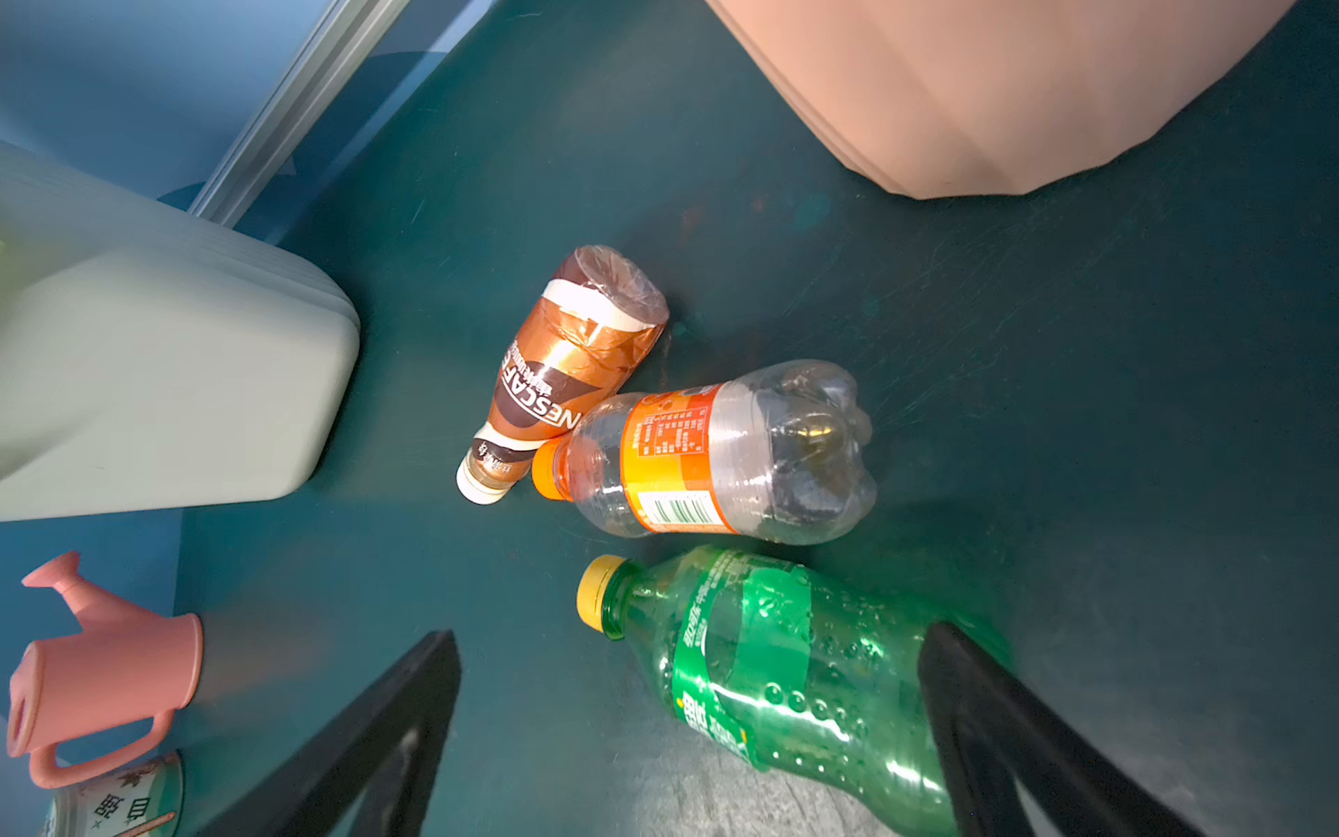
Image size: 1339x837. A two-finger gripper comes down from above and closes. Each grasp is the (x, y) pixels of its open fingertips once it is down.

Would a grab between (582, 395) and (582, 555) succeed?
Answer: No

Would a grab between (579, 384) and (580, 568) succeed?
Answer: No

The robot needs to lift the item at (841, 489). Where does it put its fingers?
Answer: [[710, 370], [720, 558]]

